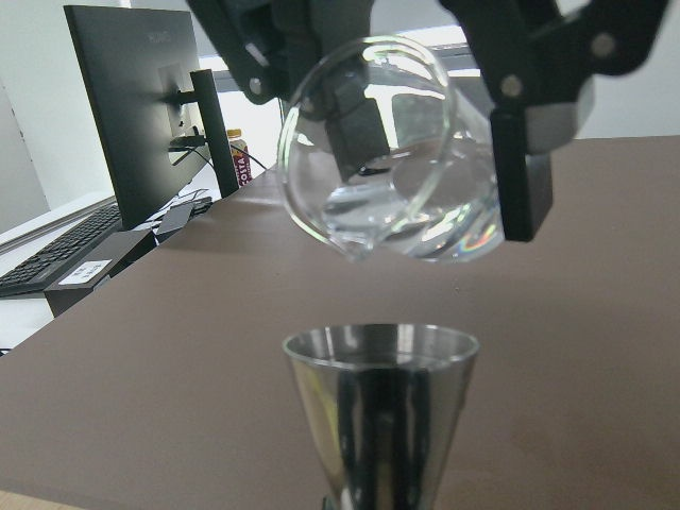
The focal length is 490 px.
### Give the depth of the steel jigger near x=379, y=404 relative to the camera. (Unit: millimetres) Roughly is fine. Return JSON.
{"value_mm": 136}

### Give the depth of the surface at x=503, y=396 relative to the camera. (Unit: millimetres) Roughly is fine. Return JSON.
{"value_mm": 395}

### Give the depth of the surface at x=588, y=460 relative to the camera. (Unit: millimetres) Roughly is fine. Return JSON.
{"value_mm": 332}

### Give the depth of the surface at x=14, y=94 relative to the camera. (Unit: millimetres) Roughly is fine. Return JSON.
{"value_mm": 1856}

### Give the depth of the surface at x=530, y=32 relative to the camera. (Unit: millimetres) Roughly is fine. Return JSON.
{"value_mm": 108}

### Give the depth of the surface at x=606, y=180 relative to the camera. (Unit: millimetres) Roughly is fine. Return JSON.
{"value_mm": 819}

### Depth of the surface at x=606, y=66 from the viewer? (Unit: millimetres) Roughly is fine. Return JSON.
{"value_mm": 104}

